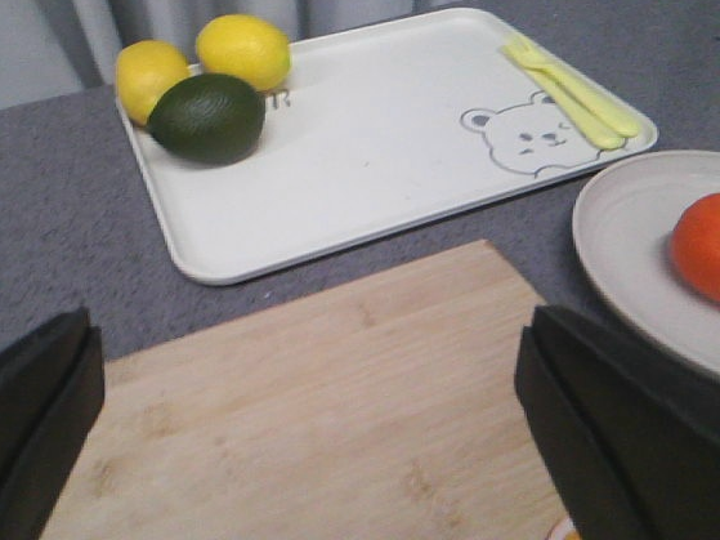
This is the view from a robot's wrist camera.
- Which item is farther from the fingertips of the robot's gripper, the cutting board at column 349, row 410 or the tray at column 403, row 121?
= tray
- Picture the camera frozen in place: which way must the plate at column 630, row 208 move to reach the horizontal centre of the image?
= left
- The plate at column 630, row 208 stays where it is. Does the cutting board at column 349, row 410 need to move up or down in the image to get there?
= up
